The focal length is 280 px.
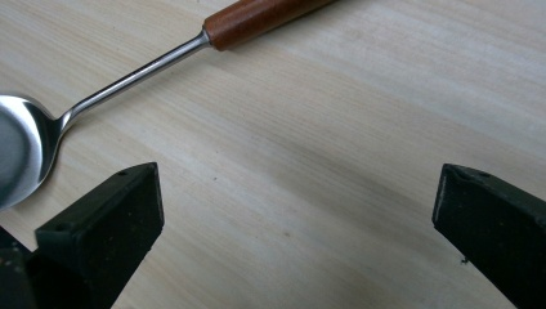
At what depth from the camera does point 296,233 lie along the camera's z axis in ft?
0.478

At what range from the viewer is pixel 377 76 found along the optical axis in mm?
135

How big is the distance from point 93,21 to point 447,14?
0.204 metres

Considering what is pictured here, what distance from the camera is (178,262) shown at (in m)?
0.165

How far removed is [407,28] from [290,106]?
0.066 meters

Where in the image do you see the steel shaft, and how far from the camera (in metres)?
[135,74], 0.157 metres

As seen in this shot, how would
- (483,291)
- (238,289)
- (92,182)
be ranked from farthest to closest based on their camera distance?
(92,182)
(238,289)
(483,291)

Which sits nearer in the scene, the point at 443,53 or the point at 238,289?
the point at 443,53

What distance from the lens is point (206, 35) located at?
0.142 meters

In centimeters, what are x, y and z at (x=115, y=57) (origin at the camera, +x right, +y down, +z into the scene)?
(-9.9, -6.1, 17.5)

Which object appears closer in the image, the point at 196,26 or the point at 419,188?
the point at 419,188

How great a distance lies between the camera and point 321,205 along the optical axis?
0.142 m

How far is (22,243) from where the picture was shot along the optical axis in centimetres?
19.9

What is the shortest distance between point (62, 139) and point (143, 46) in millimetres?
86

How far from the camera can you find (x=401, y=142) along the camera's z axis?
132 mm

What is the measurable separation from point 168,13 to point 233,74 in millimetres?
58

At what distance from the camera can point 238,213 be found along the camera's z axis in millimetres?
154

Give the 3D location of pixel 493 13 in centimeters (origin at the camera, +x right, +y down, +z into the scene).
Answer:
(9.7, -6.1, 12.1)
